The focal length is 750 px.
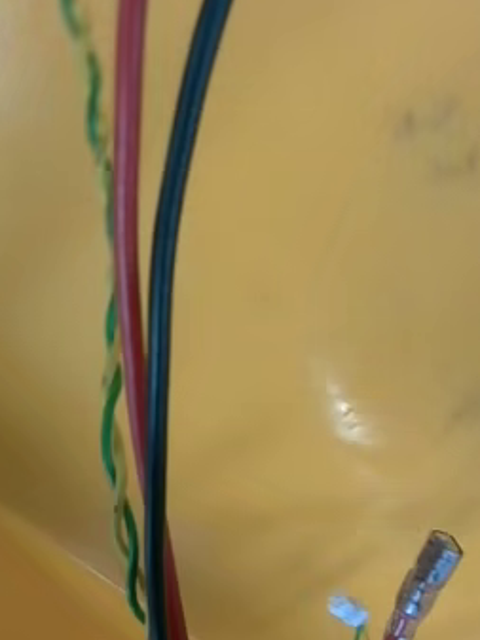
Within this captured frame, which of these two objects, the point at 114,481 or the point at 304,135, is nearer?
the point at 304,135

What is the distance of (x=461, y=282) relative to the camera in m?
0.141

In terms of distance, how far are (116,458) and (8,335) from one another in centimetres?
3.8

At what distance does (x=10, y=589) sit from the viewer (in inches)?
6.69

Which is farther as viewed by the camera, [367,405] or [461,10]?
[367,405]

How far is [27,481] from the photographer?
0.170 m

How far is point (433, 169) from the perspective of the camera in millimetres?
129

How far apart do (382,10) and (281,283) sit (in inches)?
1.87

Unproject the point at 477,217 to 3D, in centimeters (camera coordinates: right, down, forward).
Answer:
(4.0, -1.7, 13.4)

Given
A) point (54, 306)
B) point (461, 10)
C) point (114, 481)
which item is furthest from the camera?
point (114, 481)

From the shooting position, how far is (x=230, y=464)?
167 mm

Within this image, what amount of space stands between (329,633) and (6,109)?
0.159 metres

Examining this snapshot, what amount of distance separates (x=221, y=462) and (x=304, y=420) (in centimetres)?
2.2

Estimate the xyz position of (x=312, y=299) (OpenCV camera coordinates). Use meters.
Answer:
(0.013, -0.004, 0.143)

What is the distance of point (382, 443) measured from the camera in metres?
0.163

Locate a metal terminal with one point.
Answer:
[424, 583]

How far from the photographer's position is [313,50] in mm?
119

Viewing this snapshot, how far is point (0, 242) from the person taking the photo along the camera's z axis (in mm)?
136
